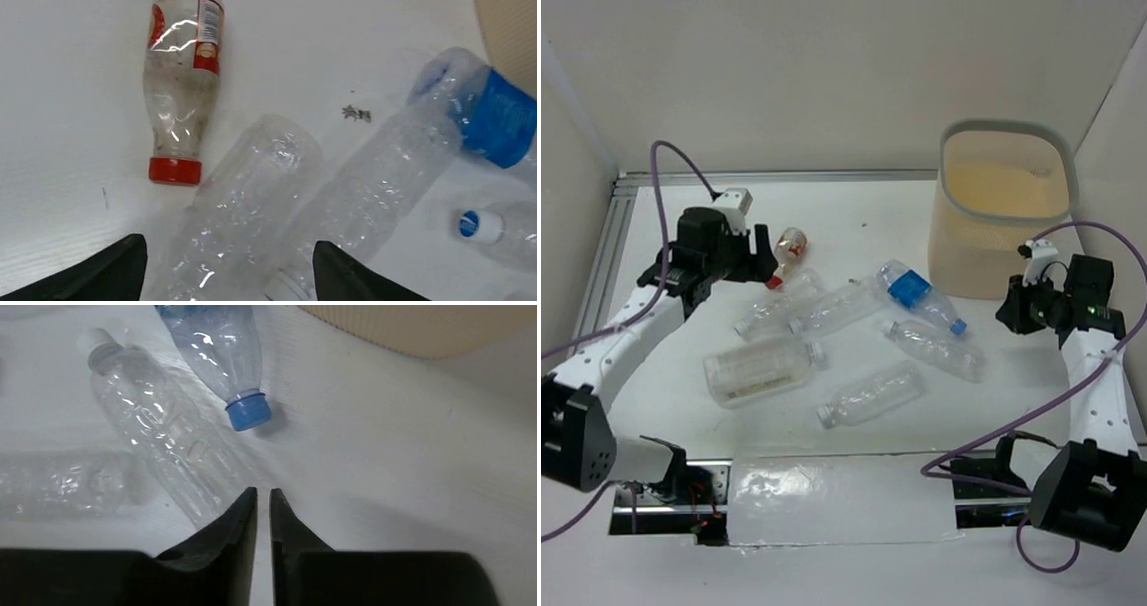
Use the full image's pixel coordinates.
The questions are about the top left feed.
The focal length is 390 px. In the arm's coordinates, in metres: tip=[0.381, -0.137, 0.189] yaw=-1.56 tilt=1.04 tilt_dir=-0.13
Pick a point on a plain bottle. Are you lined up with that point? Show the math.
Plain bottle: pixel (218, 229)
Going straight down, the gripper lands at: (190, 253)
Offset right in the image: about 0.020 m
Offset up in the image: about 0.018 m
Image right, in the arm's axes = (cos(yaw), sin(yaw)) = (cos(-1.56), sin(-1.56)) = (0.011, -1.000)
Image up, in the arm's axes = (-sin(yaw), cos(yaw)) = (1.000, 0.011)
Move = offset right * image right + offset up * image up = 0.020 * (0.011, -1.000) + 0.018 * (1.000, 0.011) = (0.018, -0.020) m
Target = tip + move = (0.381, -0.137) + (0.018, -0.020) = (0.399, -0.157) m
Length of the move = sqrt(0.018^2 + (-0.020)^2) = 0.027 m
Lined up (within 0.02 m)? 0.027 >= 0.02, so no
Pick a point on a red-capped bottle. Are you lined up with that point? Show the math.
Red-capped bottle: pixel (179, 81)
Going straight down, the gripper lands at: (190, 253)
Offset right in the image: about -0.014 m
Offset up in the image: about 0.126 m
Image right, in the arm's axes = (cos(yaw), sin(yaw)) = (cos(-1.56), sin(-1.56)) = (0.011, -1.000)
Image up, in the arm's axes = (-sin(yaw), cos(yaw)) = (1.000, 0.011)
Move = offset right * image right + offset up * image up = -0.014 * (0.011, -1.000) + 0.126 * (1.000, 0.011) = (0.126, 0.015) m
Target = tip + move = (0.381, -0.137) + (0.126, 0.015) = (0.507, -0.122) m
Length of the move = sqrt(0.126^2 + 0.015^2) = 0.127 m
Lined up (within 0.02 m)? 0.127 >= 0.02, so no
